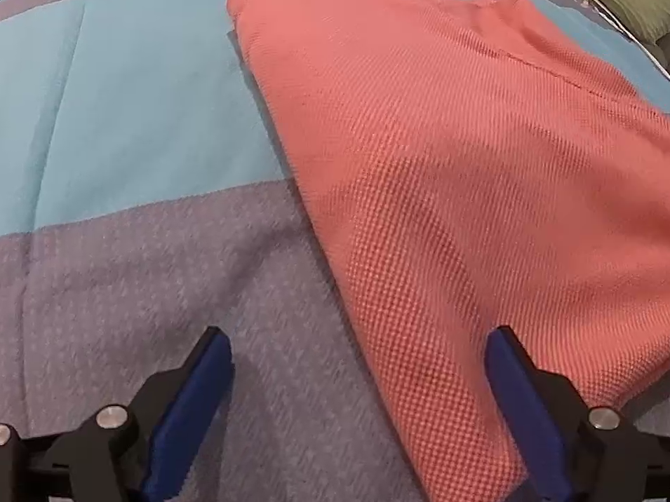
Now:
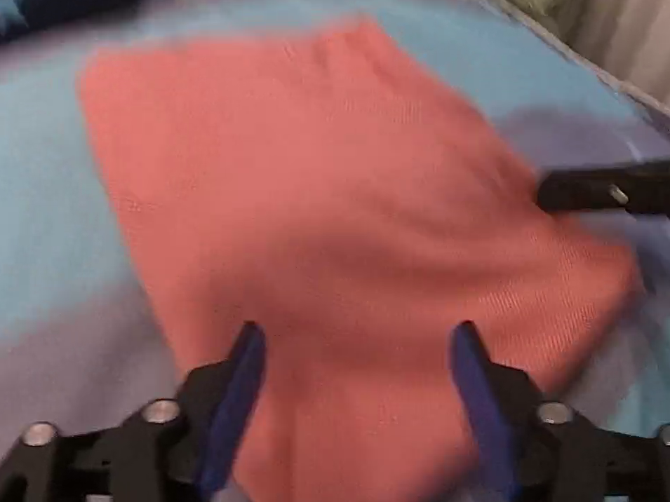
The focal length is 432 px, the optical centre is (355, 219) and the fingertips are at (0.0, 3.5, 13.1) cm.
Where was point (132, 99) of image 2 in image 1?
[291, 17]
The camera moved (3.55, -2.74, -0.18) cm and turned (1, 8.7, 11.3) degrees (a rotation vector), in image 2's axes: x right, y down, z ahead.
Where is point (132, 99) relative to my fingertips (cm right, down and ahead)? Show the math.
In image 1: (291, 17)
Lens distortion: noticeable, but triangulation still works here
Corrected for the turn = (291, 17) rotated by (-1, -8.7, -11.3) degrees = (183, 41)
Disparity in y = 41 - 99 = -58 px
Pixels from centre = 41 - 219 = -178 px
Depth = (focal length * move down - pixels from centre * move ahead) / disparity = (432 * (-2.74) - (-178) * (-0.18)) / (-58) = (-1183.68 - 32.04) / (-58) = -1215.72 / (-58) = 21.0 cm
Right of the camera: about -12.4 cm
Down from the camera: about -6.7 cm
From the fingertips = (right, down, depth) - fingertips = (-12.4, -6.7, 21.0) - (0.0, 3.5, 13.1) = (-12.4, -10.2, 7.9) cm
Would the fingertips close on that exact spot? no
